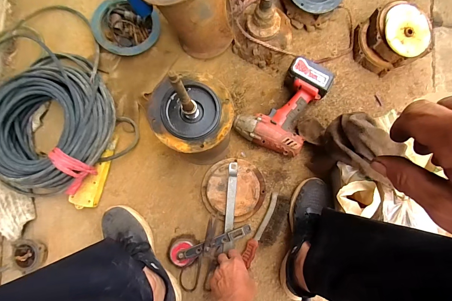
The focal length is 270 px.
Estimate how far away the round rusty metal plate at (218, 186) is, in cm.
64.3
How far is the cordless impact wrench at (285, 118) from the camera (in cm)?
64.5
